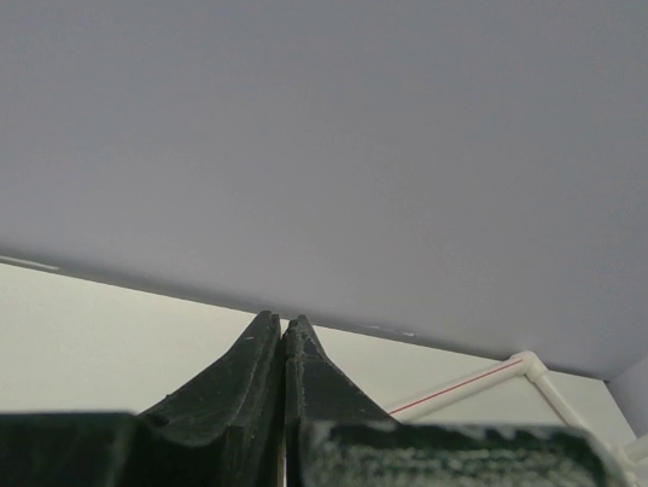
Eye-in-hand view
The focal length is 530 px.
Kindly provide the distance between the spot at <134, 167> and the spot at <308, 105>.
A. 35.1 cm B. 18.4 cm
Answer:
B.
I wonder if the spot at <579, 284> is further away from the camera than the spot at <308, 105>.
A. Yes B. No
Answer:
A.
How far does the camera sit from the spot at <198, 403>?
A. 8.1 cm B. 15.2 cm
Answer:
A.
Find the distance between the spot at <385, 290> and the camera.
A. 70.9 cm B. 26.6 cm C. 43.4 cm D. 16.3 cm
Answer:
A.
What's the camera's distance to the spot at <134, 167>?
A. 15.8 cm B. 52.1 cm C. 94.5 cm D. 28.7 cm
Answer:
B.
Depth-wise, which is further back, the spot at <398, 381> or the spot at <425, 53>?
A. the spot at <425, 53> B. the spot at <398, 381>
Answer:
B.
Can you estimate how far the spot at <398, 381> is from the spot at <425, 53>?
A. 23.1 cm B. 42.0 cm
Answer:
B.
